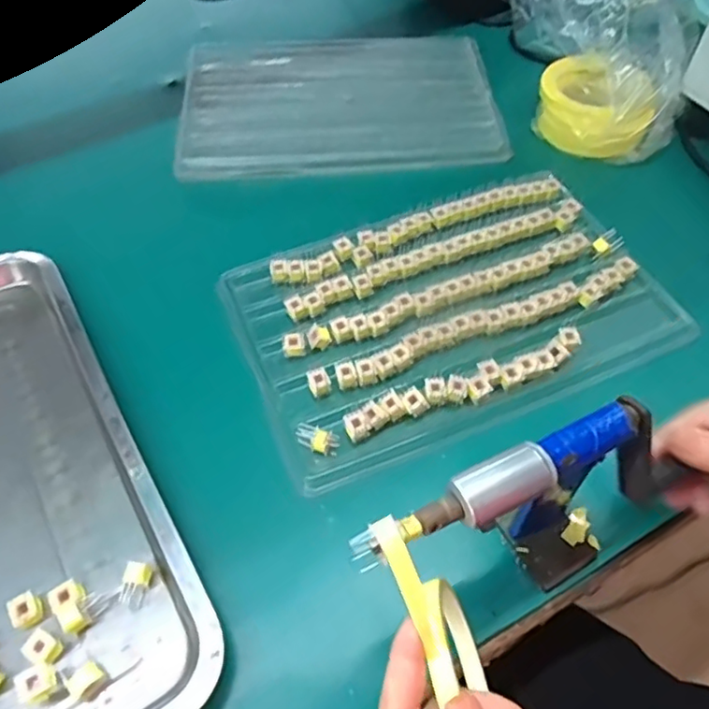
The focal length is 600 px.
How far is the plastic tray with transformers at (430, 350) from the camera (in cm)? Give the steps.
Endpoints: (280, 453), (677, 301)
Physical span ≈ 33.5 cm
Span in pixels = √((677 - 280)² + (453 - 301)²) = 425 px
Depth = focal length × physical span / span in pixels = 600 × 33.5 / 425 = 47.3 cm
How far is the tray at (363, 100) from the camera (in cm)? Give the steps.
Endpoints: (179, 121), (498, 108)
Physical span ≈ 33.9 cm
Span in pixels = √((498 - 179)² + (121 - 108)²) = 319 px
Depth = focal length × physical span / span in pixels = 600 × 33.9 / 319 = 63.8 cm
